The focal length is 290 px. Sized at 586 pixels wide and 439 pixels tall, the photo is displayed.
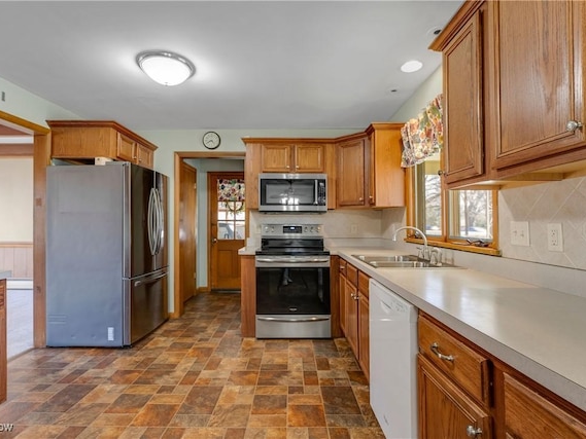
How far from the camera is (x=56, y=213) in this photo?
273 centimetres

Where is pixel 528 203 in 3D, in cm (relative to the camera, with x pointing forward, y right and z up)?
(141, 111, 8)

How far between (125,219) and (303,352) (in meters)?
2.11

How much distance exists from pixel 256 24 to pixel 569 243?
76.5 inches

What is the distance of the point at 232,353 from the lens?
270 centimetres

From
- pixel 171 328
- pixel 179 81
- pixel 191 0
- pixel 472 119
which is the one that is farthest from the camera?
pixel 171 328

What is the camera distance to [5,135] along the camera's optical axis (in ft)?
11.5

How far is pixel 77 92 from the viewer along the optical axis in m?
2.67

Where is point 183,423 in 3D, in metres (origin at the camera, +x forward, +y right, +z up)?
(1.74, -0.66, -1.22)

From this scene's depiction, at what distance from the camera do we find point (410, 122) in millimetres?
2588

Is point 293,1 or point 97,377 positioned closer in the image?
point 293,1

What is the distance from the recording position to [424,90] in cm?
258

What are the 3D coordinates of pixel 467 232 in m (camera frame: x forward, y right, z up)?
(2.08, 1.21, -0.09)

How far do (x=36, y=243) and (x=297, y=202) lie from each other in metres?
2.65

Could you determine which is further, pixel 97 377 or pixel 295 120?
pixel 295 120

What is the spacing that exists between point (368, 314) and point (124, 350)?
232 centimetres

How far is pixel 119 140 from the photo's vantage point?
2.98 m

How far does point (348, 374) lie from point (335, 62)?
2422mm

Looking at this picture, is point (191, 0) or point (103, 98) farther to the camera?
point (103, 98)

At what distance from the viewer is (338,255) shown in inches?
119

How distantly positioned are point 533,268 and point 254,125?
3.11 meters

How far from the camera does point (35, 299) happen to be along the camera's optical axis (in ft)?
9.17

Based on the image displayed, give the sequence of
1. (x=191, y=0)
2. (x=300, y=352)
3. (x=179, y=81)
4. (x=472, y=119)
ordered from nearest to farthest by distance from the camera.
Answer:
(x=472, y=119) < (x=191, y=0) < (x=179, y=81) < (x=300, y=352)
